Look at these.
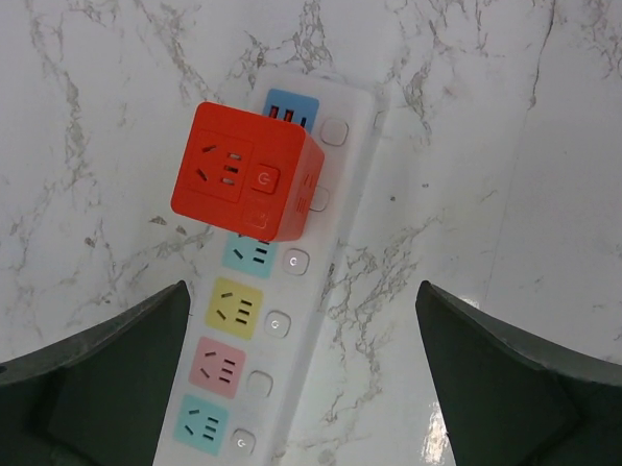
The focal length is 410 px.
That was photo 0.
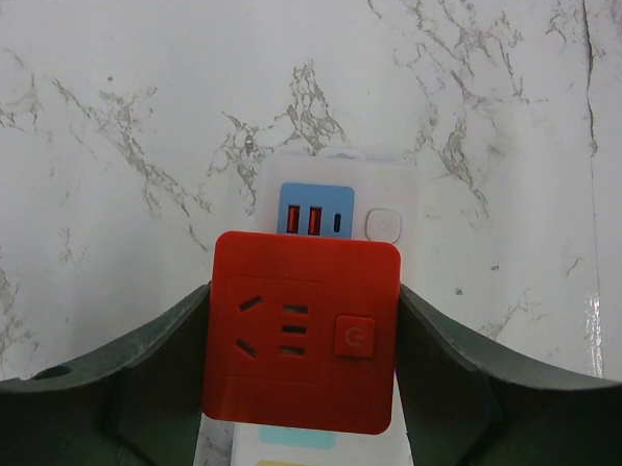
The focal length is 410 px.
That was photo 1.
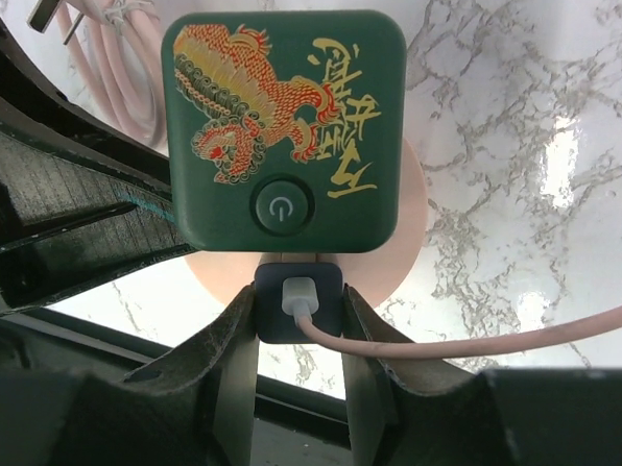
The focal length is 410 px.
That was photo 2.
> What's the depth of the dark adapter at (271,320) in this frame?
approximately 12.9 centimetres
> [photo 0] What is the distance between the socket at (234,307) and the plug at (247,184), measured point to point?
approximately 9.9 centimetres
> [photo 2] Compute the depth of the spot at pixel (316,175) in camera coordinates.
approximately 10.4 centimetres
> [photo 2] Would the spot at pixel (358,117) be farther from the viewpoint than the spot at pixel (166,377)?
yes
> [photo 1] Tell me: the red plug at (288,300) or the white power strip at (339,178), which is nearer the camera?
the red plug
